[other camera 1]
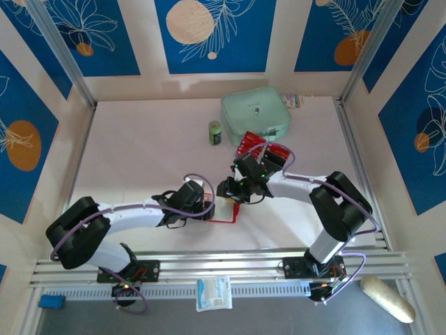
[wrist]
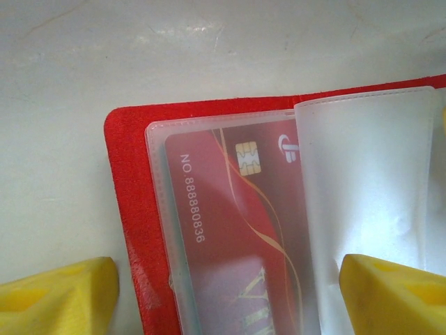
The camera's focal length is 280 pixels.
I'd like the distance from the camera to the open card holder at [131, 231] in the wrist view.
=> 7.8 centimeters
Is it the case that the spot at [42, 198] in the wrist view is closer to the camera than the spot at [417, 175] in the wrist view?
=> Yes
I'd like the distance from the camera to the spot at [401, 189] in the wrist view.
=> 11.8 centimeters
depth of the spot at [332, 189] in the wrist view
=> 10.8 centimeters
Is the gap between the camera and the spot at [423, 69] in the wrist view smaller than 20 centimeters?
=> Yes
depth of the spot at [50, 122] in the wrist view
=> 9.2 centimeters
